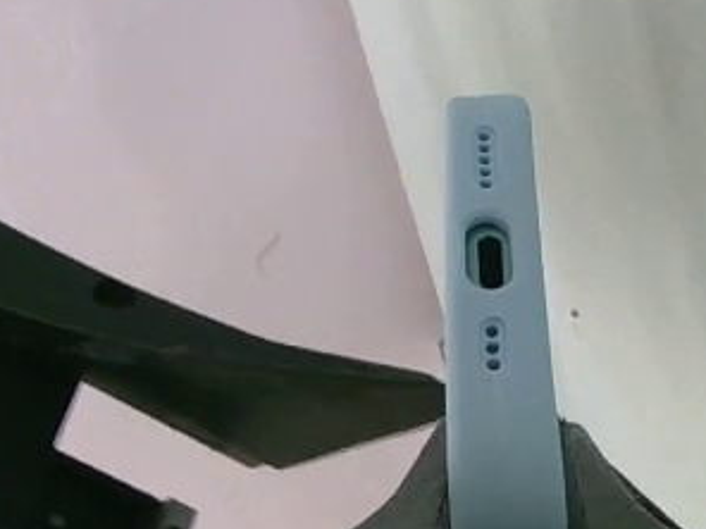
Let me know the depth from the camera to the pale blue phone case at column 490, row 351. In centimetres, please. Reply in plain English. Its depth is about 11.2 cm.
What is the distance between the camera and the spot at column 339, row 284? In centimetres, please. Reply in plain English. About 79.8 cm.
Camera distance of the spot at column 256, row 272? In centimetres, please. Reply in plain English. It's 78.7 cm away.
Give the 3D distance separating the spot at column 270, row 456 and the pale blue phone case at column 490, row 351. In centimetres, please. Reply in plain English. About 14.6 cm, straight-line.
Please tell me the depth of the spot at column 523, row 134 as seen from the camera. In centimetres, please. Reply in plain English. Approximately 13.0 cm.
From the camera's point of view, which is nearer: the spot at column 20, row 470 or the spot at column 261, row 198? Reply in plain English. Pretty sure it's the spot at column 20, row 470.
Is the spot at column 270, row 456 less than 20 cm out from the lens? no
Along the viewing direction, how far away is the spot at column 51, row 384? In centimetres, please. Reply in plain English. The depth is 23.3 cm.
